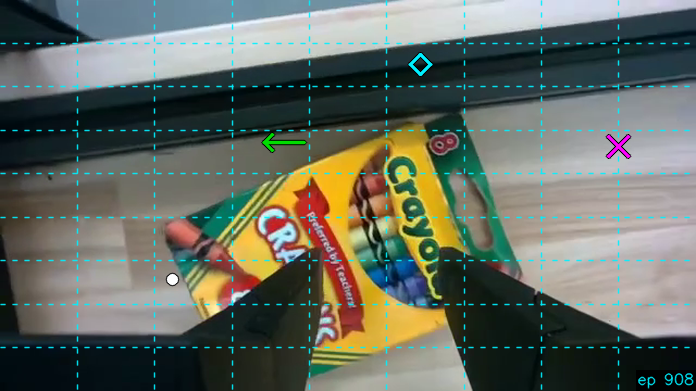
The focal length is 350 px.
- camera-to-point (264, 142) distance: 5 inches
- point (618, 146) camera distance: 5 inches
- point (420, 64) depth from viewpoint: 5 inches
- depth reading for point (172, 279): 5 inches
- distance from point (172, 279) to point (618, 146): 7 inches
